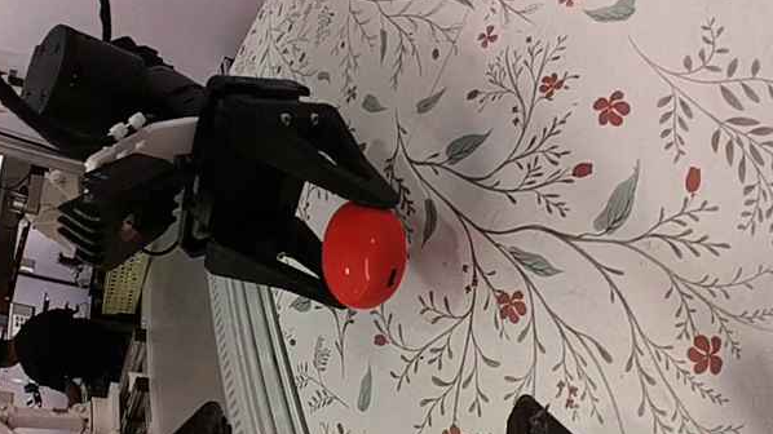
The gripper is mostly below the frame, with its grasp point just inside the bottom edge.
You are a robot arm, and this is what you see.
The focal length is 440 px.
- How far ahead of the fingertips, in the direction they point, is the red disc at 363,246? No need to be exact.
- approximately 0.09 meters
